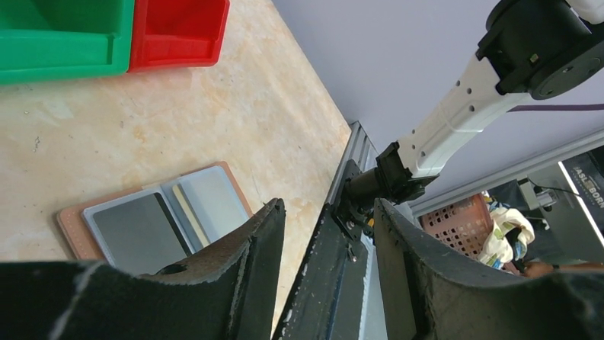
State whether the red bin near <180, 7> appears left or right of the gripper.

Left

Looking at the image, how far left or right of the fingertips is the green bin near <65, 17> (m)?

0.184 m to the left

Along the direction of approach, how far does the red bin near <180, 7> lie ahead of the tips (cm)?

Approximately 24.6 cm

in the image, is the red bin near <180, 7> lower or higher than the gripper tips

Higher

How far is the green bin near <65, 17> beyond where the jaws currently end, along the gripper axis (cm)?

Approximately 14.3 cm

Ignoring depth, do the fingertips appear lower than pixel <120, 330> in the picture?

No

